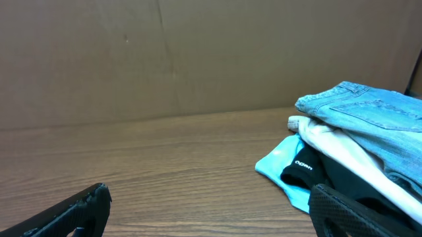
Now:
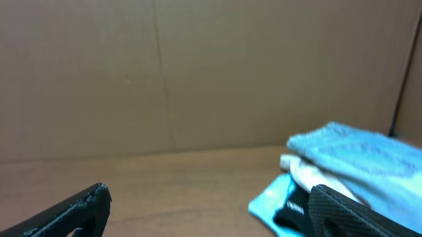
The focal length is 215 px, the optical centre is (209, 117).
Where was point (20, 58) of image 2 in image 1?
[9, 17]
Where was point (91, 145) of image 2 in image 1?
[95, 111]
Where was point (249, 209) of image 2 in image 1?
[256, 167]
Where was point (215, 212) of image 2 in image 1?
[222, 172]
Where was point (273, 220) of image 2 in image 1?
[281, 178]
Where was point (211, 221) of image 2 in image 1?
[217, 179]
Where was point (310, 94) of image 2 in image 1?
[322, 51]
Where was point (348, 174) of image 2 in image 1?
[361, 131]
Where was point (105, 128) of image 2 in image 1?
[108, 92]
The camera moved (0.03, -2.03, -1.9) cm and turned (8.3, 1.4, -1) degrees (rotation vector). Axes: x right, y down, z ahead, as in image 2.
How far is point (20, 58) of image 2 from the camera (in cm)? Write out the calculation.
Same point in image 1: (9, 17)
Lens distortion: small
Without the rotation = (9, 17) rotated by (-8.3, -1.4, 1) degrees = (12, 48)
Parallax in y = 48 - 58 = -10 px
Pixels from centre = 48 - 117 = -69 px
Depth = (focal length * move down - pixels from centre * move ahead) / parallax = (215 * (-2.03) - (-69) * (-1.9)) / (-10) = (-436.45 - 131.1) / (-10) = -567.55 / (-10) = 56.8 cm
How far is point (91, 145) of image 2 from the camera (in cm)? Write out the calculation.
Same point in image 1: (95, 111)
Lens distortion: small
Without the rotation = (95, 111) rotated by (-8.3, -1.4, 1) degrees = (87, 140)
Parallax in y = 140 - 145 = -5 px, too small to triangulate
Depth ~ 66.5 cm
